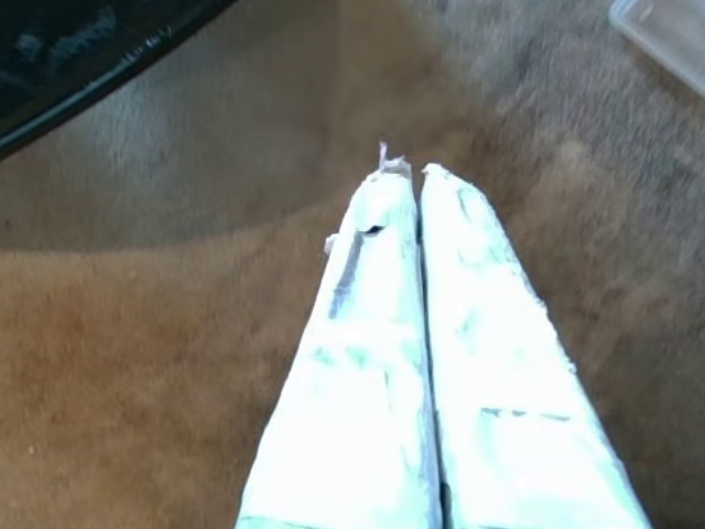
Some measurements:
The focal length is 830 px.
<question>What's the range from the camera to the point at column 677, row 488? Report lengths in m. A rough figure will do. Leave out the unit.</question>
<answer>0.67</answer>
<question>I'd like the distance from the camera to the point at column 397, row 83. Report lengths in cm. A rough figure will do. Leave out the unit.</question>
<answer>73</answer>
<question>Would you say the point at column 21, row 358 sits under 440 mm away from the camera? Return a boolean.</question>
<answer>false</answer>
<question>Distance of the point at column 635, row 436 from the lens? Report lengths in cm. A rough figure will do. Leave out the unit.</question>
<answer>68</answer>
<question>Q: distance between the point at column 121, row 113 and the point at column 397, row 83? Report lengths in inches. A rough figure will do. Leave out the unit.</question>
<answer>10</answer>
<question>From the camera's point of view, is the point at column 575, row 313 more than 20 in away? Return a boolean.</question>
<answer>true</answer>
